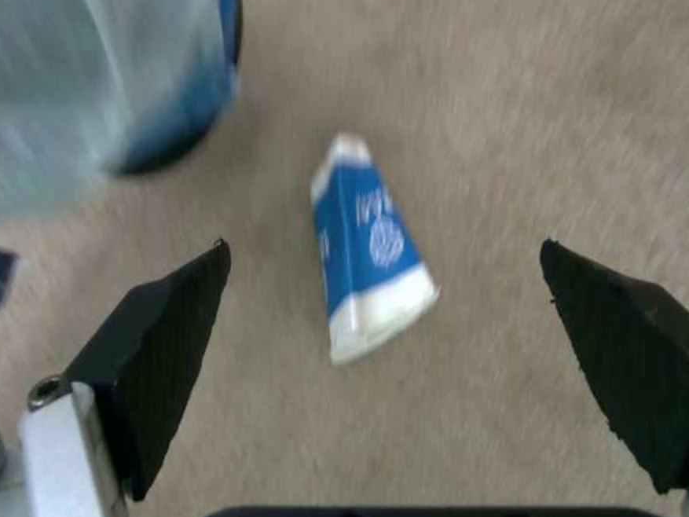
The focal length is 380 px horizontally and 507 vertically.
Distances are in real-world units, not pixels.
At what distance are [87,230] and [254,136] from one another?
6.98 inches

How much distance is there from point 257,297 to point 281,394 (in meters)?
0.065

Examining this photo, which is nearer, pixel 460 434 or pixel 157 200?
pixel 460 434

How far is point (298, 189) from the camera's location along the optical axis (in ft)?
1.131

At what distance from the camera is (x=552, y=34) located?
324mm

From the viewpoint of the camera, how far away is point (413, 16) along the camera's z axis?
353 mm

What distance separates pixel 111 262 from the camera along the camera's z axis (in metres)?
0.366

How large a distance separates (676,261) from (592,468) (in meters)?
0.131

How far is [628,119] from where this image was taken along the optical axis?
29.9 cm

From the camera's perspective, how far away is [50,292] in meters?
0.372

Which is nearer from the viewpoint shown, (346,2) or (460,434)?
(460,434)

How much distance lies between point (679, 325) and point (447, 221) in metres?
0.239

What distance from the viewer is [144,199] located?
370mm

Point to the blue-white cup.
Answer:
[368,269]

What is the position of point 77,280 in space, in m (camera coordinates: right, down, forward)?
(-0.255, 0.016, 0.369)

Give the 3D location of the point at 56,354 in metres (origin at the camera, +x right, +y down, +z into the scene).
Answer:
(-0.265, 0.066, 0.357)

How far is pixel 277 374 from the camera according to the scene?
31.6cm
